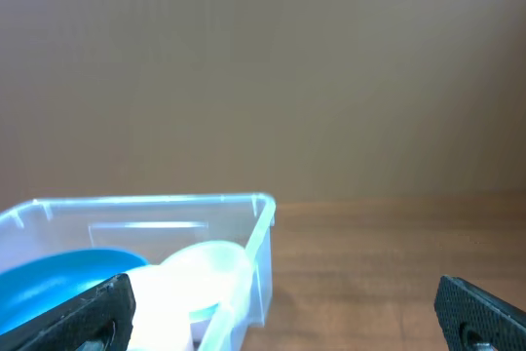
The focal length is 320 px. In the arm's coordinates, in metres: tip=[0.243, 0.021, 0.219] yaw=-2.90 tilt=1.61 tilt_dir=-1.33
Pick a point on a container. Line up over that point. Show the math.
Container: pixel (152, 225)
Spot straight below the gripper: below the picture
Offset right in the picture: about -0.214 m
Offset up in the picture: about 0.302 m
Picture right, in the arm's axes = (cos(yaw), sin(yaw)) = (cos(-2.90), sin(-2.90)) = (-0.971, -0.239)
Picture up, in the arm's axes = (-sin(yaw), cos(yaw)) = (0.239, -0.971)
Move = offset right * picture right + offset up * picture up = -0.214 * (-0.971, -0.239) + 0.302 * (0.239, -0.971) = (0.280, -0.242) m
New position = tip + move = (0.243, 0.021) + (0.280, -0.242) = (0.523, -0.221) m
Distance to move = sqrt(0.280^2 + (-0.242)^2) = 0.370 m
Lined up before the move (within 0.02 m)? 0.370 >= 0.02, so no
